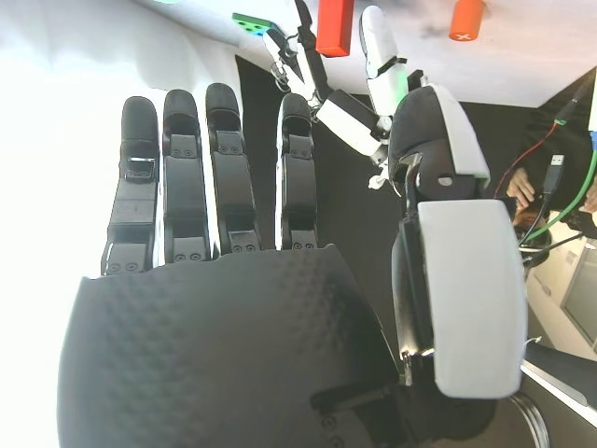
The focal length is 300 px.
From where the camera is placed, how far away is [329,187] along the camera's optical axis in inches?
33.80

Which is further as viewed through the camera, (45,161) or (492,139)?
(492,139)

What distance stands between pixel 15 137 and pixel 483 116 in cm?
103.4

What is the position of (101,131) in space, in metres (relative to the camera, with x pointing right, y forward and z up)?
(-0.271, 0.394, 0.149)

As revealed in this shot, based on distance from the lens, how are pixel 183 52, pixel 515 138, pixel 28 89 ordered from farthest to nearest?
pixel 515 138
pixel 183 52
pixel 28 89

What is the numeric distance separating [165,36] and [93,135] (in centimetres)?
19.8

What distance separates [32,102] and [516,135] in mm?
1101

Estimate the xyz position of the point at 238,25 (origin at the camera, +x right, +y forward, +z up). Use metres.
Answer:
(-0.101, 0.473, 0.352)

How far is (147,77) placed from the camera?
1.407 ft

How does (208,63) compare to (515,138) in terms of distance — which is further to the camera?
(515,138)

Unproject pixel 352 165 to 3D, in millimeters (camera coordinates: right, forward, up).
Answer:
(151, 863, 217)

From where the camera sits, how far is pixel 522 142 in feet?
2.82

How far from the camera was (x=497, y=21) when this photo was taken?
390mm

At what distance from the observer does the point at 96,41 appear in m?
0.36

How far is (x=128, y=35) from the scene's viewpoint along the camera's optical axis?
39.7cm

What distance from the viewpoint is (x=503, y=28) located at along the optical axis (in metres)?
0.41

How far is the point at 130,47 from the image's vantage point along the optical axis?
40.0cm

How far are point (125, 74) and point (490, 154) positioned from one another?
3.078 ft

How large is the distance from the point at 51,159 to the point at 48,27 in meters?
0.15

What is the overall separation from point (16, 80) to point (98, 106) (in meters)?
0.09

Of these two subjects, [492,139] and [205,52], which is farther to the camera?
[492,139]

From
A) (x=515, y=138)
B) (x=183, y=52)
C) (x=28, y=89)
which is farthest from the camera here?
(x=515, y=138)

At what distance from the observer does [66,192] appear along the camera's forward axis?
15.04 inches
